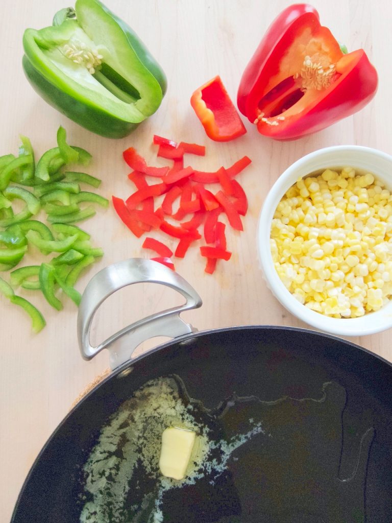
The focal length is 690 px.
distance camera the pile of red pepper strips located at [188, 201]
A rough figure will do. 18 in
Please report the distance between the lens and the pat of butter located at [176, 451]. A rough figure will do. 15 in
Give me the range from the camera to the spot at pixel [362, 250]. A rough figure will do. 16 in
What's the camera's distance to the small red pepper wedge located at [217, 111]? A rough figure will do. 18 in
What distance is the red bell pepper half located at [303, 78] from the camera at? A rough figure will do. 17 in
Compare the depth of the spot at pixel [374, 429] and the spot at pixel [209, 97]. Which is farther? the spot at pixel [209, 97]
